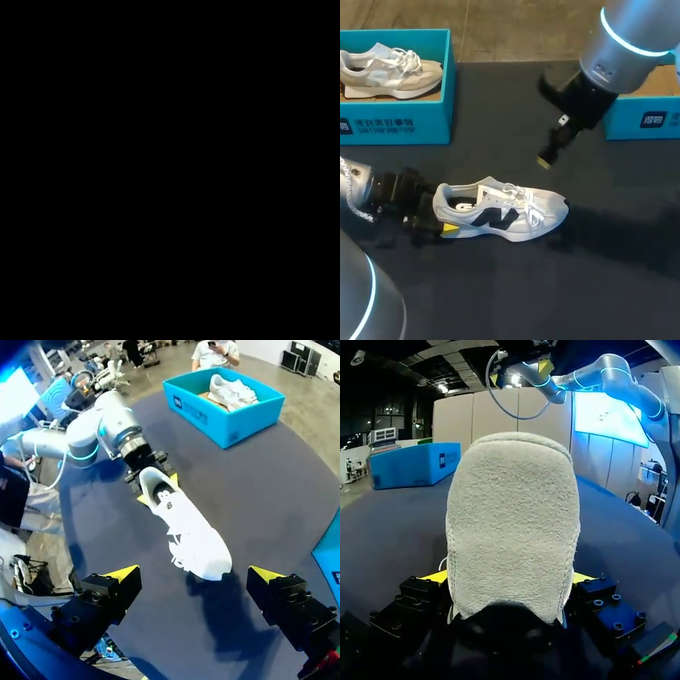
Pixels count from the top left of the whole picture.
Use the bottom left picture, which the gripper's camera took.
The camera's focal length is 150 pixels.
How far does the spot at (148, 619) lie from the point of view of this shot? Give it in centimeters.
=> 31.7 cm
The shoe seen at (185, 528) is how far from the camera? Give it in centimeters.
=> 29.2 cm
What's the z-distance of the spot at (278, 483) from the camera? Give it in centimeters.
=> 34.0 cm
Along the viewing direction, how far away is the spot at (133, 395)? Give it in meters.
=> 2.269 m
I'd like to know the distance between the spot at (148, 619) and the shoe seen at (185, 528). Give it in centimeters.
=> 27.2 cm
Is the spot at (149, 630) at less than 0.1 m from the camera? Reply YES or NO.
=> NO
